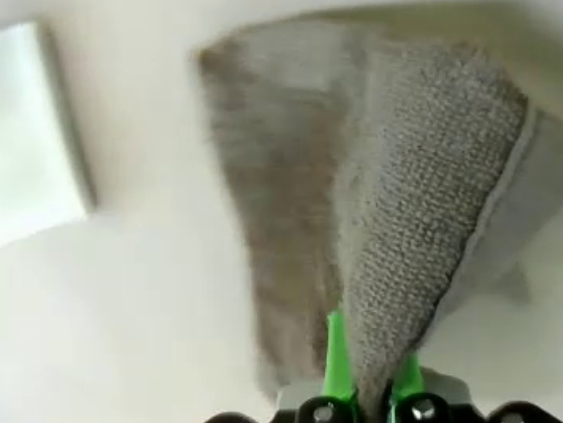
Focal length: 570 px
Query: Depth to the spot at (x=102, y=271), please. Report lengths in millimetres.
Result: ~333 mm
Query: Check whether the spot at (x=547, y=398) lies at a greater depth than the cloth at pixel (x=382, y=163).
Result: Yep
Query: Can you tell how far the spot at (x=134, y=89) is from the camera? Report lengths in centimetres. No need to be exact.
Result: ~26 cm
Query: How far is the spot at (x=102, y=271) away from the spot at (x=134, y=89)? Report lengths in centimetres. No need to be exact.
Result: ~12 cm
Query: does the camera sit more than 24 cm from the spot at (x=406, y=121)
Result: Nope
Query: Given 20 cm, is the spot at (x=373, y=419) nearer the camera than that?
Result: Yep
